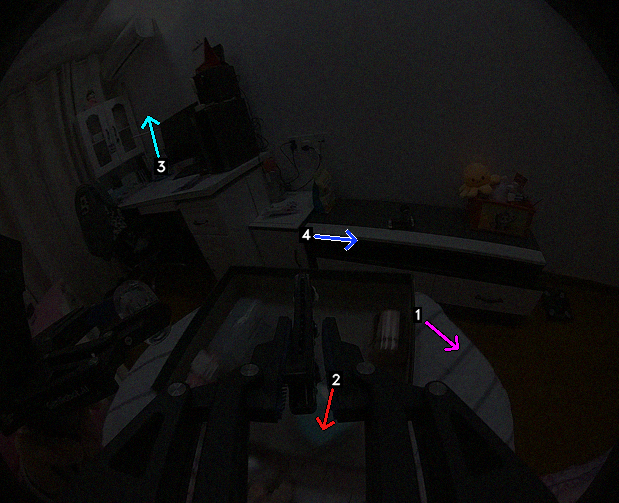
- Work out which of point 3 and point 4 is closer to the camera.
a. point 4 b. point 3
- a
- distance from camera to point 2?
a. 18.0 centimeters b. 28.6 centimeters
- a
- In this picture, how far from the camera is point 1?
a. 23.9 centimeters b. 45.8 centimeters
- a
